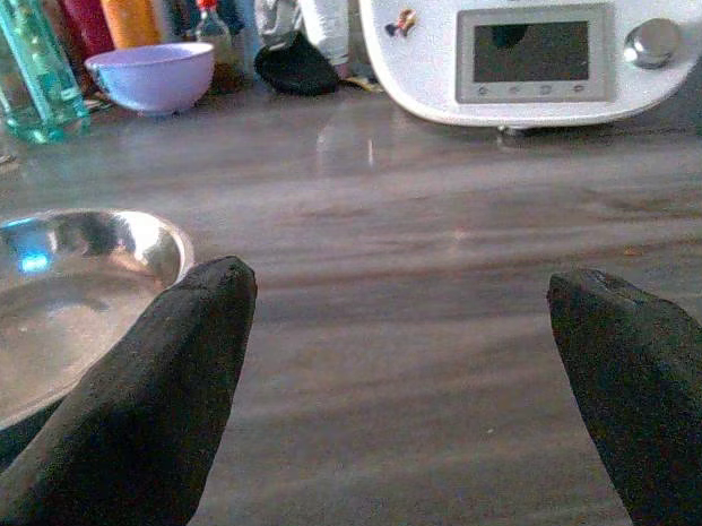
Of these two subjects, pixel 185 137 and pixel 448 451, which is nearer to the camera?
pixel 448 451

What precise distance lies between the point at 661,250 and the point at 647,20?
0.233 meters

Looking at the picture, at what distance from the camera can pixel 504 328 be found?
19.6cm

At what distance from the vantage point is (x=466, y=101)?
0.378 m

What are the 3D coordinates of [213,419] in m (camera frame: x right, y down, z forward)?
(-0.023, 0.026, 0.076)

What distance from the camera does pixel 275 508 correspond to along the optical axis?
0.138 m

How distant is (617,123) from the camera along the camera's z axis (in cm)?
41.1

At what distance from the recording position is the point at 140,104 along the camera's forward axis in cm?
50.4

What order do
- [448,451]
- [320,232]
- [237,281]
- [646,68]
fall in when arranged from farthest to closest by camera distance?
1. [646,68]
2. [320,232]
3. [448,451]
4. [237,281]

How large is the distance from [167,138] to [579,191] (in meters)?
0.379

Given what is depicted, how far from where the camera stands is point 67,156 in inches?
16.98

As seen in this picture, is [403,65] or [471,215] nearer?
[471,215]

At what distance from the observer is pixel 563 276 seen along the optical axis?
0.098m

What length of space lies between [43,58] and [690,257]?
54.9 cm

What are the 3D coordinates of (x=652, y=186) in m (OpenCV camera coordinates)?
(0.203, -0.052, 0.304)

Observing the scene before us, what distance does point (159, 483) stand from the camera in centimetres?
6.3

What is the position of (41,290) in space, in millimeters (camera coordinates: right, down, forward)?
(-152, 13, 224)

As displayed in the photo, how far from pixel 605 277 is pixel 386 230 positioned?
18.8 centimetres

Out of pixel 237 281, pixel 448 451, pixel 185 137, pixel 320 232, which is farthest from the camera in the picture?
pixel 185 137

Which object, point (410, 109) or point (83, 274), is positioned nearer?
point (83, 274)

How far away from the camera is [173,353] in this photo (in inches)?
2.54

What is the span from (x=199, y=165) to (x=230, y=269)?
329 mm
